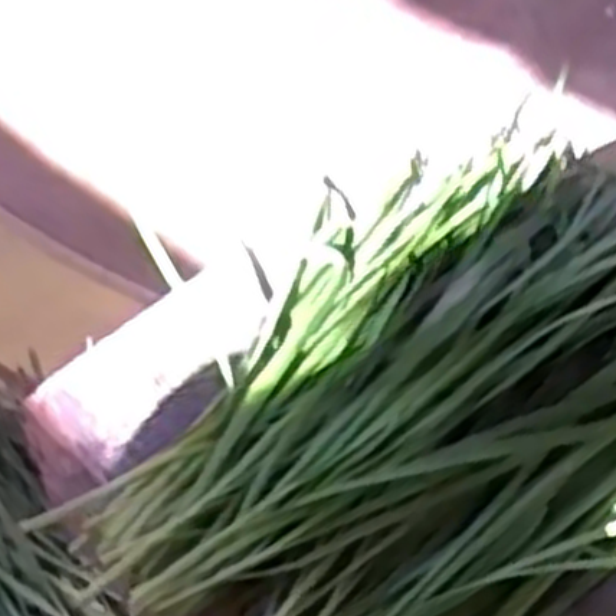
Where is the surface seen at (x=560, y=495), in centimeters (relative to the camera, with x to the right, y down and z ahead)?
(11.9, 8.8, 52.8)

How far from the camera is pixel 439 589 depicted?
505 mm

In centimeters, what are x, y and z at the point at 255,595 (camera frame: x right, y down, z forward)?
(-2.5, 13.6, 53.5)

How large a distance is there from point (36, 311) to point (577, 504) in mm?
849

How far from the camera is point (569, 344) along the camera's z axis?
57.8 cm

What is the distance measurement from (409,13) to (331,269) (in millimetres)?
999

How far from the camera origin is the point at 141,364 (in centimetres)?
66.8

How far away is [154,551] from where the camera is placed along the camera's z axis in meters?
0.51

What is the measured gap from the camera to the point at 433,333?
23.09 inches

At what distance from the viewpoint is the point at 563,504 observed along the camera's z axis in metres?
0.53

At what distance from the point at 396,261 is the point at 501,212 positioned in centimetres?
7.9

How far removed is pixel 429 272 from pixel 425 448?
0.13 m

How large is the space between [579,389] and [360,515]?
0.13 meters

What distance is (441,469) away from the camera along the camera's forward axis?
0.53 meters

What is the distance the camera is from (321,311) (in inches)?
24.55

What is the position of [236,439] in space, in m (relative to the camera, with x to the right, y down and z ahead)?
(-0.034, 0.063, 0.552)

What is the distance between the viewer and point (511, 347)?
1.875 feet
